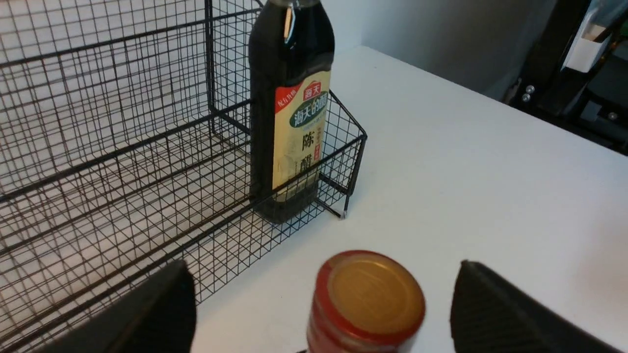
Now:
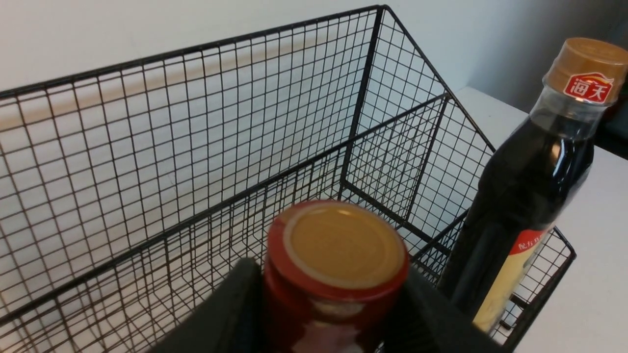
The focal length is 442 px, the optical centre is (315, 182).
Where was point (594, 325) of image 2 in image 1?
[418, 217]
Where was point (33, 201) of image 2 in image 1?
out of view
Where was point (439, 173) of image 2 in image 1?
hidden
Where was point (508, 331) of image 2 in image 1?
[340, 219]
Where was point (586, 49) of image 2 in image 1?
out of view
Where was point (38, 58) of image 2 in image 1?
out of view
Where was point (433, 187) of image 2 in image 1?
hidden
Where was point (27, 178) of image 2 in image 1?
out of view
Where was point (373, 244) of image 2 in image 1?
on the gripper
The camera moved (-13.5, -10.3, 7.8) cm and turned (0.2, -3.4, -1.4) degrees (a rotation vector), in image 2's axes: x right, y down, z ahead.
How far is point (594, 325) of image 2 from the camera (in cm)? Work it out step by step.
In image 1: (418, 217)
Lens distortion: small
With the camera's turn undone = (418, 217) rotated by (-0.2, 3.4, 1.4) degrees = (445, 222)
Disparity in x = 445 − 594 = -149 px
Pixels from centre = 445 − 315 = 130 px
Depth = (focal length × move right − pixels from centre × move ahead) ÷ disparity = (442 × (-13.5) − 130 × 7.8) ÷ (-149) = (-5967 − 1014) ÷ (-149) = -6981 ÷ (-149) = 46.9 cm
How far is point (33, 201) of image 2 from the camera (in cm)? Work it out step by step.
In image 1: out of view, so can't triangulate
Depth ≈ 31.0 cm
